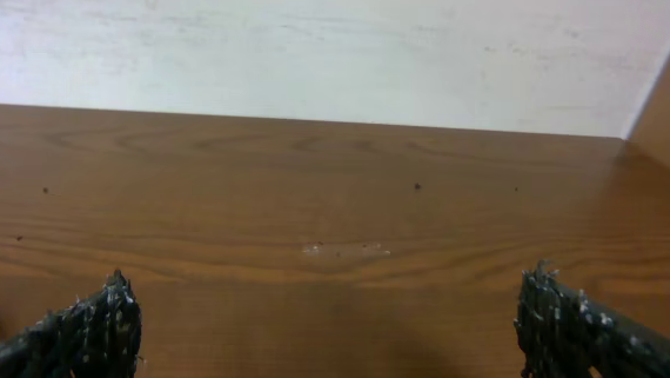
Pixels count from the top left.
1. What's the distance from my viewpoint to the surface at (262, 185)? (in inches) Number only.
17.5
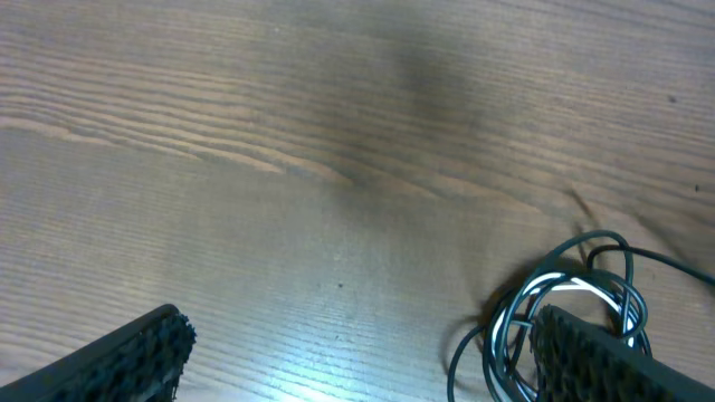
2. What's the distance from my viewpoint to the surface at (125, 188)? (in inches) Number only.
12.3
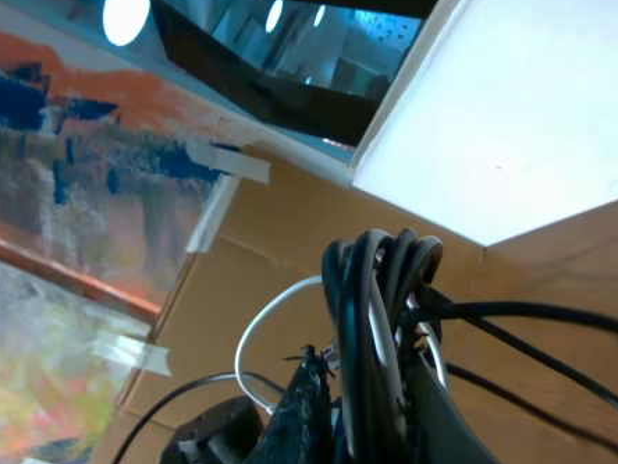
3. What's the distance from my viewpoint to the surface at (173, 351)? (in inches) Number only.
36.7
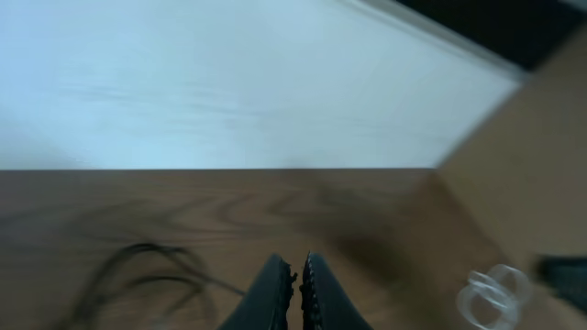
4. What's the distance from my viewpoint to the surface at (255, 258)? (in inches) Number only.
18.9
